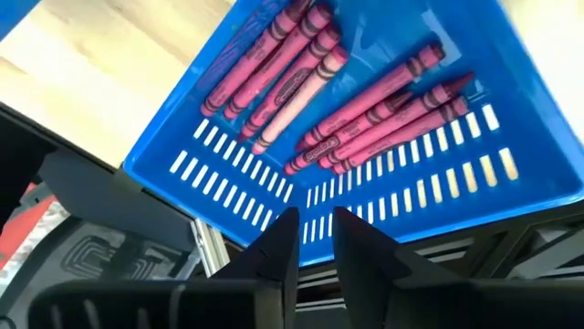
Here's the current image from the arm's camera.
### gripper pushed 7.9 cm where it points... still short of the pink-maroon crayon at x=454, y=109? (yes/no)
No.

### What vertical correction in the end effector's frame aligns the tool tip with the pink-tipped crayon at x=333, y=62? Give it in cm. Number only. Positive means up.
5.3

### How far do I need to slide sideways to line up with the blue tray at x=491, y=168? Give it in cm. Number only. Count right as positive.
6.9

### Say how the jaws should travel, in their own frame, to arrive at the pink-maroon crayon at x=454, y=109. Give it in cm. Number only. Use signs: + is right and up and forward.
(6.4, 3.4, 3.8)

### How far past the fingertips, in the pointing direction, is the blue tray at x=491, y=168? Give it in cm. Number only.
1.2

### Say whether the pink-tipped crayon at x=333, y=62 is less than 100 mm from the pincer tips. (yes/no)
Yes.

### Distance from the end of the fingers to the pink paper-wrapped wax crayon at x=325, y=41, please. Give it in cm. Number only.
7.3

